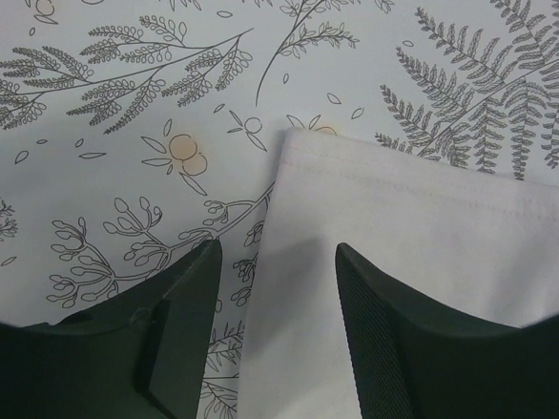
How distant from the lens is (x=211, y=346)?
0.518ft

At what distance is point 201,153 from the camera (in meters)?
0.148

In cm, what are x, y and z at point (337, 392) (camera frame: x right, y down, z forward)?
(2.7, 8.5, 17.4)

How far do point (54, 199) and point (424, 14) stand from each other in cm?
17.1

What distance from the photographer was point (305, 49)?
15.3cm

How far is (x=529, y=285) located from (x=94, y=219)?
0.675 ft

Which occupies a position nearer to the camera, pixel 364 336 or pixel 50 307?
pixel 364 336

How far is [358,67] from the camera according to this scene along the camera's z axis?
15.8 cm

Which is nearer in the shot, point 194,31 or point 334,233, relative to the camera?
point 194,31

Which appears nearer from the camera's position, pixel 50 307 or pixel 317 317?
pixel 50 307

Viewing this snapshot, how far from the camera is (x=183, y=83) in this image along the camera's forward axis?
0.143m

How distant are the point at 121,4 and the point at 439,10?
13.3 cm

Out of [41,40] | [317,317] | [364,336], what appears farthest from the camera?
[317,317]

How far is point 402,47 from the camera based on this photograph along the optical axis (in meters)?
0.162

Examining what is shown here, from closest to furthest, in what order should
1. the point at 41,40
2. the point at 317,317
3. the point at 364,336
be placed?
1. the point at 364,336
2. the point at 41,40
3. the point at 317,317

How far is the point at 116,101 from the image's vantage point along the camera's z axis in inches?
5.47

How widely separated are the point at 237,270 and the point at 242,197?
3.1 cm

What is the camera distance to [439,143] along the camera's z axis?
0.171m

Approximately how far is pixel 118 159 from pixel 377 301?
0.108 metres

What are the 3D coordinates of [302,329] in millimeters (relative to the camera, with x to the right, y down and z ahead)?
(10, 53, 166)

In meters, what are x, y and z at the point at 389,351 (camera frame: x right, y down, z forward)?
(0.022, 0.028, 0.073)

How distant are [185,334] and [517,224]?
0.554 feet

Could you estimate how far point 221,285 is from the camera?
0.512ft
